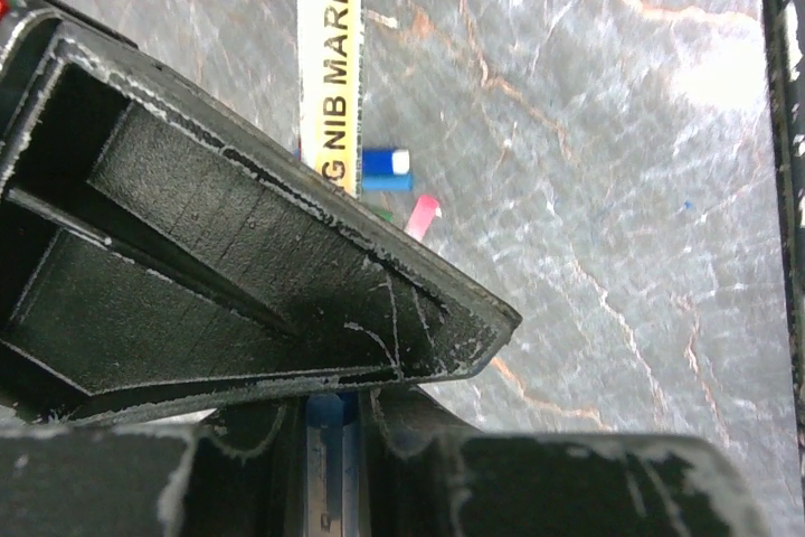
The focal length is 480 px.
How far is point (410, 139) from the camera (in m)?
0.28
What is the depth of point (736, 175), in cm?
22.5
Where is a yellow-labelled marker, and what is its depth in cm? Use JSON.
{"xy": [322, 67], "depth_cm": 8.4}
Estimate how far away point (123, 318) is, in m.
0.09
